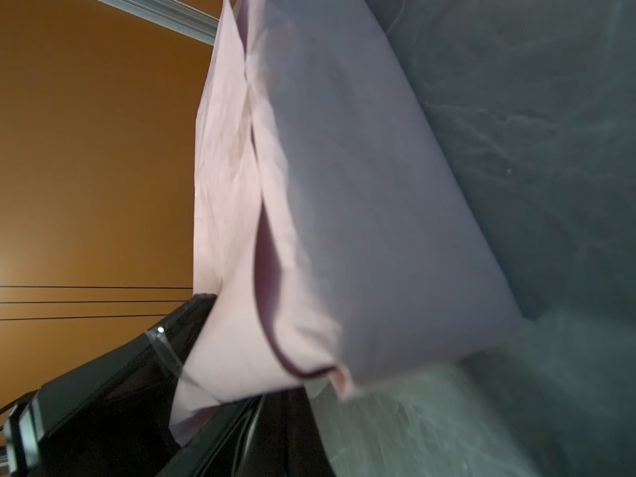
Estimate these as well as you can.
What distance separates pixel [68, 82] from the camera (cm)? 49.4 centimetres from the camera.
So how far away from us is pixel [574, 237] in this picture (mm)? Its depth is about 81 millimetres.
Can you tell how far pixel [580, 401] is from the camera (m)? That's 0.078 metres.
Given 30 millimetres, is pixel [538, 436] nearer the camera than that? no
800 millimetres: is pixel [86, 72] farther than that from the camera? no
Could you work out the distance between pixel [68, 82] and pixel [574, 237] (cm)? approx 78.5 centimetres
